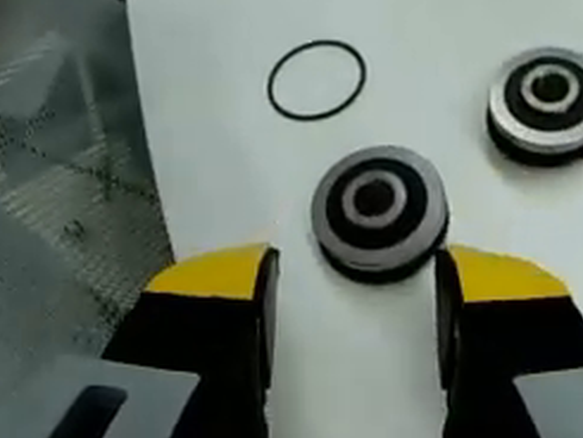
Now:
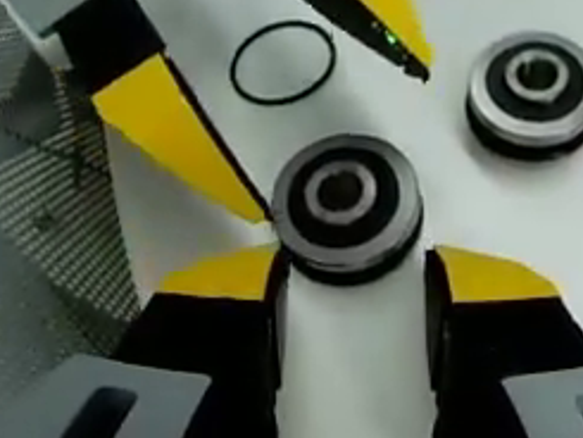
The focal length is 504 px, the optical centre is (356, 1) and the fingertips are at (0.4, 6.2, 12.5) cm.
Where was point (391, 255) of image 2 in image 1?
[420, 255]
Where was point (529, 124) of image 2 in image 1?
[544, 134]
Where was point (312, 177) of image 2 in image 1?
[349, 186]
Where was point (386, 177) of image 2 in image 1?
[416, 185]
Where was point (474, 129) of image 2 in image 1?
[494, 139]
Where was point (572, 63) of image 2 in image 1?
[582, 76]
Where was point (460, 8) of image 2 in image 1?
[478, 22]
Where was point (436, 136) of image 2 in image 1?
[459, 146]
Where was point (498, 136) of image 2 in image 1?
[515, 145]
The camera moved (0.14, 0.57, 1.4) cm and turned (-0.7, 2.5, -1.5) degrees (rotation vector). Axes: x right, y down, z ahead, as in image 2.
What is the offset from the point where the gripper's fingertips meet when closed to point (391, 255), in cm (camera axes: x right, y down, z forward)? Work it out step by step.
Match in image 1: (420, 255)
Lens distortion: too large to triangulate
Depth by eye: about 11.9 cm
Right of the camera: about 0.9 cm
Down from the camera: about 6.6 cm
Offset = (right, down, depth) - fingertips = (0.9, 6.6, 11.9) - (0.4, 6.2, 12.5) = (0.5, 0.4, -0.6) cm
Would the fingertips close on that exact spot? yes
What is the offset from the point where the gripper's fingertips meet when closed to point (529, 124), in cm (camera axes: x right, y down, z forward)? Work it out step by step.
Match in image 1: (544, 134)
Lens distortion: too large to triangulate
Depth by eye: about 13.4 cm
Right of the camera: about 4.9 cm
Down from the camera: about 3.5 cm
Offset = (right, down, depth) - fingertips = (4.9, 3.5, 13.4) - (0.4, 6.2, 12.5) = (4.5, -2.7, 0.9) cm
Would the fingertips close on that exact spot? no
